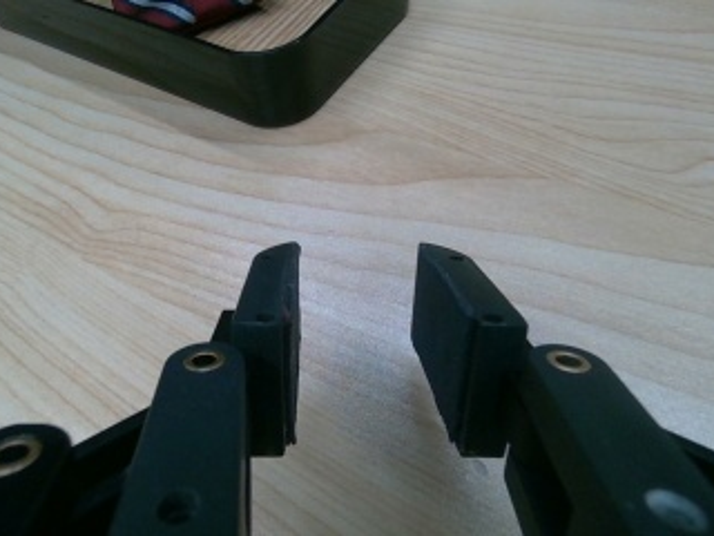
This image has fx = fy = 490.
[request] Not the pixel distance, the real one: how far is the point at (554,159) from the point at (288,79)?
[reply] 87 mm.
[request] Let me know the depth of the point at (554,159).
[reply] 154 mm.
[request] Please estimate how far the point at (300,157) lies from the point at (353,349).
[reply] 71 mm.
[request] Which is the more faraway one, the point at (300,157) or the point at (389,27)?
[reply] The point at (389,27).
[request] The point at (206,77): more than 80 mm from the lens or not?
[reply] Yes.
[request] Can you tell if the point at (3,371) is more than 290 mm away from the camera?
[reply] No.
